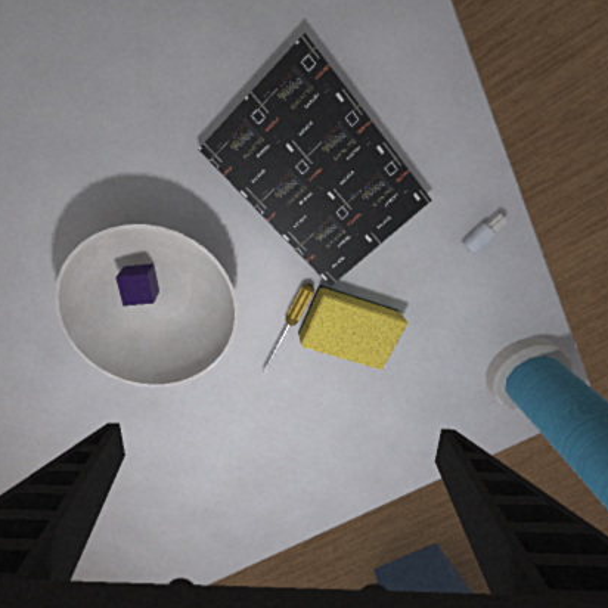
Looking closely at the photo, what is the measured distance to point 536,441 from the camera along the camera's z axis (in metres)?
1.817

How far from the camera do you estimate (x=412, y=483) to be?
58.4 cm

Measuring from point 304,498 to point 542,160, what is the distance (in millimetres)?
1228

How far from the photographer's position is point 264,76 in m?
0.358

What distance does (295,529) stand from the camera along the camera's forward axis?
0.597 metres

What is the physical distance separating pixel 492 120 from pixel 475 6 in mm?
975

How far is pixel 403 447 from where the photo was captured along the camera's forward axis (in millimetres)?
554

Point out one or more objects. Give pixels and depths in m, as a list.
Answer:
- block (137, 285): 0.381 m
- bowl (158, 329): 0.434 m
- screwdriver (294, 315): 0.438 m
- plug (484, 233): 0.429 m
- sponge (351, 328): 0.436 m
- book (315, 164): 0.378 m

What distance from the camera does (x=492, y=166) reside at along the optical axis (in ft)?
1.366

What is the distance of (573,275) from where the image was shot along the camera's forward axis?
150.4 cm

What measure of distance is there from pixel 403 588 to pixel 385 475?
175.4 centimetres

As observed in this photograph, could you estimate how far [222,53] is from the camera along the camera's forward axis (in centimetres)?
34.6

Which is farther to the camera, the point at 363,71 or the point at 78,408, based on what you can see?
the point at 78,408

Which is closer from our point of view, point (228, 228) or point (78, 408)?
point (228, 228)

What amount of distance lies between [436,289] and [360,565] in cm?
204.1

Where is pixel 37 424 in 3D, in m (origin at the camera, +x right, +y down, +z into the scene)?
(-0.319, 0.144, 0.471)

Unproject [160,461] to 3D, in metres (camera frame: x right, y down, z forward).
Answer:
(-0.185, 0.201, 0.516)

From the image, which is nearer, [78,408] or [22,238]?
[22,238]
